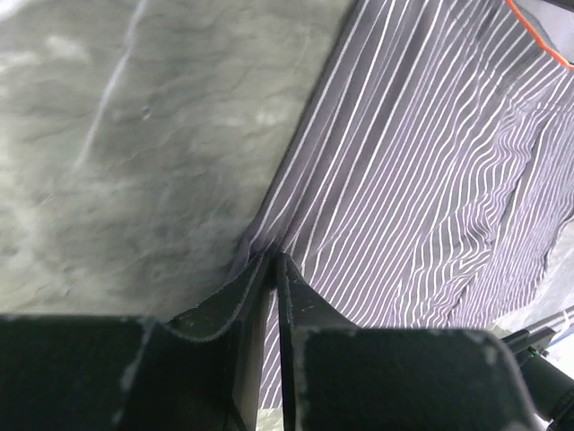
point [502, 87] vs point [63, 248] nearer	point [63, 248]
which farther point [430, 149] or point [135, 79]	point [430, 149]
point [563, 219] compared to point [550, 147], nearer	point [550, 147]
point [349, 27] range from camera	0.122 metres
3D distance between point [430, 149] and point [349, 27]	0.080 metres
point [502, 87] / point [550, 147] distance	0.102 metres
